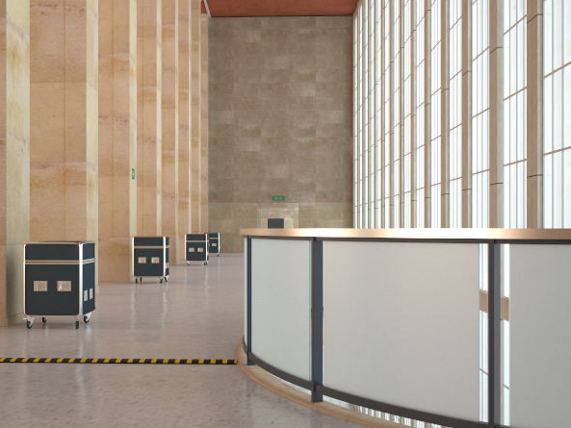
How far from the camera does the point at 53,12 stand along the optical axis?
71.8ft

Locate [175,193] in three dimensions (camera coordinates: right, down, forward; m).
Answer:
(-5.42, -1.00, 41.79)

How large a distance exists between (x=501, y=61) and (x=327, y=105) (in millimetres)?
40672

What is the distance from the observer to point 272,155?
206 ft

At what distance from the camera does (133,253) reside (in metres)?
27.0

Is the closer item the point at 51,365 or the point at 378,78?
the point at 51,365

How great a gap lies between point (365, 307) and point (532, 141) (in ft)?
41.4

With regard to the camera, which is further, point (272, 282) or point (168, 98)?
point (168, 98)

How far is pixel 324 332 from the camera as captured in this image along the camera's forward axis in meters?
8.43

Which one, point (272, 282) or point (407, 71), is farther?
point (407, 71)

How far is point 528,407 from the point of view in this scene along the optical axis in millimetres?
6683

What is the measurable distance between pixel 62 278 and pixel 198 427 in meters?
7.91

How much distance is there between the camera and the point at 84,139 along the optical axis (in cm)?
2179

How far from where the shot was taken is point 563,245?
655 centimetres

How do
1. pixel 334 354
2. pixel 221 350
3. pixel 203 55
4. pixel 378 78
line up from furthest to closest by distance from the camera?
pixel 203 55, pixel 378 78, pixel 221 350, pixel 334 354

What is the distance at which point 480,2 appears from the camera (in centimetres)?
2475

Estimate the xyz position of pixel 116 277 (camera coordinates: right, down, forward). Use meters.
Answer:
(-5.66, 2.13, 28.28)

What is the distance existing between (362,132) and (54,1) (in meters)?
35.7

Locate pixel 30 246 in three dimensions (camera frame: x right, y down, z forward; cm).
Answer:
(-448, 57, 1472)

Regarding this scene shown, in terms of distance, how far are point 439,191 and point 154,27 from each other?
1362cm

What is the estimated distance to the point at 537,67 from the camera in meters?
19.0

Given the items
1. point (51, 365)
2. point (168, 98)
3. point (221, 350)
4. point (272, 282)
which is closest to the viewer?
point (272, 282)

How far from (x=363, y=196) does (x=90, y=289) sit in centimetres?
4081
